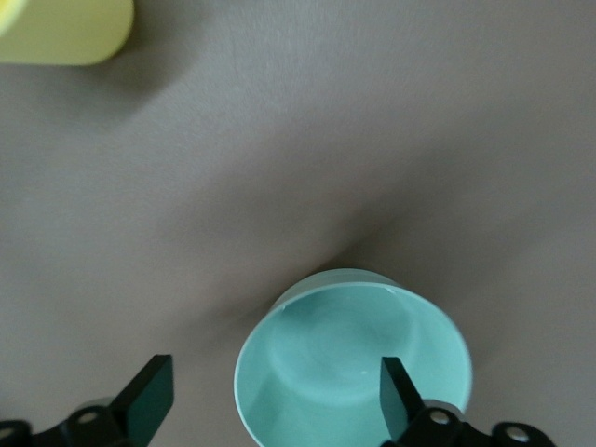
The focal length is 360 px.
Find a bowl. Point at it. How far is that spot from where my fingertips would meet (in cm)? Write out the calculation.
Where the fingertips would meet: at (278, 363), depth ≈ 16.4 cm
Bowl: at (352, 363), depth ≈ 22.3 cm
Ahead = object depth − fingertip depth = 22.3 − 16.4 = 5.9 cm
Right of the fingertips ≈ 4.2 cm
Down from the fingertips ≈ 2.2 cm
Distance = √(ahead² + right² + down²) = √(5.9² + 4.2² + 2.2²) = 7.6 cm
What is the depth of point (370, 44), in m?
0.171
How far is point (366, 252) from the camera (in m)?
0.205
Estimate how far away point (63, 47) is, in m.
0.136
